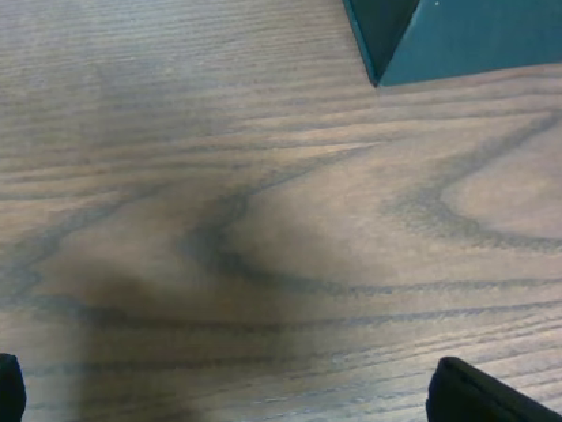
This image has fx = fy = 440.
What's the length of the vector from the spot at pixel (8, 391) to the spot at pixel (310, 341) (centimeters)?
13.2 centimeters
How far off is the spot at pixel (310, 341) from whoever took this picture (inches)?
7.6 inches
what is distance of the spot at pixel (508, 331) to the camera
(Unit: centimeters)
20.8 centimeters
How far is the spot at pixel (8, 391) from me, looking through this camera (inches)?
3.3 inches
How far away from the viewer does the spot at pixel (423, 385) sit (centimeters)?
19.4 centimeters
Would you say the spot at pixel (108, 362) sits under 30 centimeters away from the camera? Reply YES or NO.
YES
